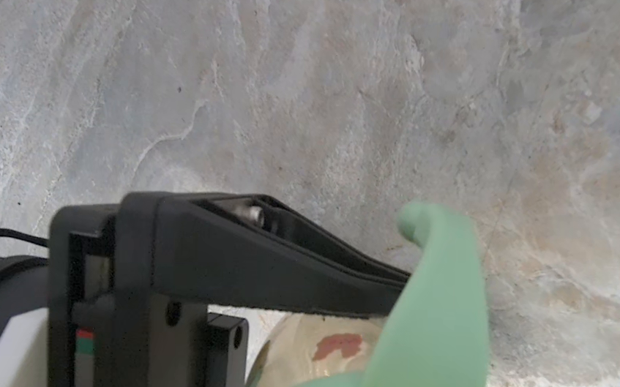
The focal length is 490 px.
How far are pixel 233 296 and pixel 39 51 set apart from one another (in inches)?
12.01

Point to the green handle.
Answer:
(437,311)

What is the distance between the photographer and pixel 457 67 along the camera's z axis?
0.671ft

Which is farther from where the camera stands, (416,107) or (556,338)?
(416,107)

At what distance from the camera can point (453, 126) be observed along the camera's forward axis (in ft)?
0.676

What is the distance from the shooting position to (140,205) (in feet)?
0.394

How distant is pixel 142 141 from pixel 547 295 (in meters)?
0.239

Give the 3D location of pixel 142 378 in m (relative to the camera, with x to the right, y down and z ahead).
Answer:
(-0.039, 0.042, 0.119)

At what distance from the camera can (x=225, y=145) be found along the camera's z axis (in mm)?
277

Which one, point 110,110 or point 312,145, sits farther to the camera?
point 110,110

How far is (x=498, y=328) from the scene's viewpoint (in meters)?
0.196

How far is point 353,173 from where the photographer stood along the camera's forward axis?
0.767ft

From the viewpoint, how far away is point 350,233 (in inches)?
9.26

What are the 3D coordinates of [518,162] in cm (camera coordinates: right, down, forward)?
(8.3, -1.1, 19.1)

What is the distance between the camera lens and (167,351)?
0.422 ft

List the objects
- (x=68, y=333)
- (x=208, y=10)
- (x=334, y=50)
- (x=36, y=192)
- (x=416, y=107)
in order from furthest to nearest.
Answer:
(x=36, y=192) > (x=208, y=10) > (x=334, y=50) > (x=416, y=107) > (x=68, y=333)

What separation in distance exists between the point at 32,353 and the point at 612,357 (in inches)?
7.42

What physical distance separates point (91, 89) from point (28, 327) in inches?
9.39
